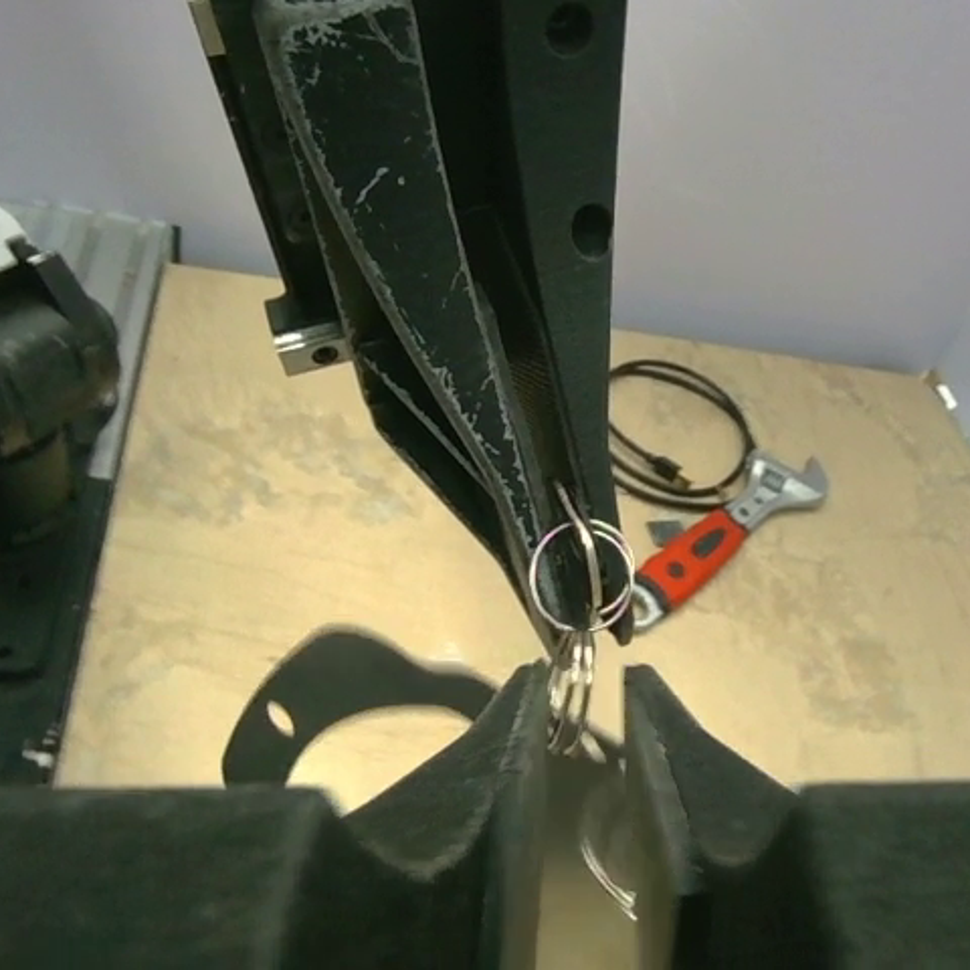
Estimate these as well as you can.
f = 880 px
[INFO] the red-handled wrench distance from viewpoint: 57 cm.
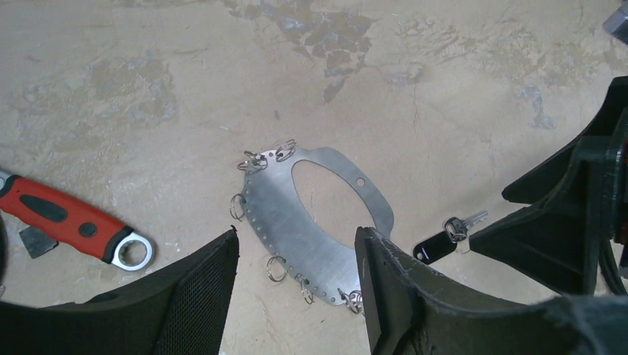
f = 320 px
[INFO] the silver plate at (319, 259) distance from viewpoint: 30 cm.
